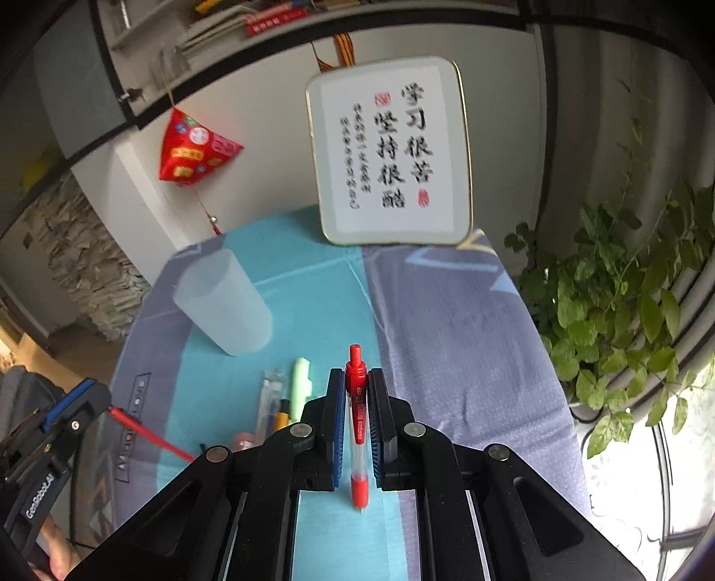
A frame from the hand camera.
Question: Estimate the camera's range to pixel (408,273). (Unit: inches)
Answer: about 12 in

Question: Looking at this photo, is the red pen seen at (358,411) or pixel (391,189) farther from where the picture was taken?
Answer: pixel (391,189)

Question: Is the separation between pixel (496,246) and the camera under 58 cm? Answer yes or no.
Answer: no

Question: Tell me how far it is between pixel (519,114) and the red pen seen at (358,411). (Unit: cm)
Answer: about 74 cm

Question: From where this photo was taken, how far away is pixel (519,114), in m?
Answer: about 0.46 m

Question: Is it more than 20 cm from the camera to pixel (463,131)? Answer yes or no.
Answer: yes

